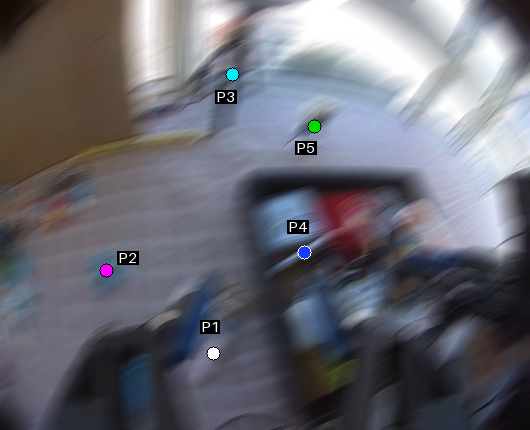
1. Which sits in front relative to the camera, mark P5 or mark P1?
Mark P1.
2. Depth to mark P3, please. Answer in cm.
~27.0 centimetres.
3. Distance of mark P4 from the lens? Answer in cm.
~22.9 centimetres.
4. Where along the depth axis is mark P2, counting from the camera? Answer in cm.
~18.6 centimetres.
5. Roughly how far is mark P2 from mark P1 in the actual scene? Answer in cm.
~16.0 centimetres.
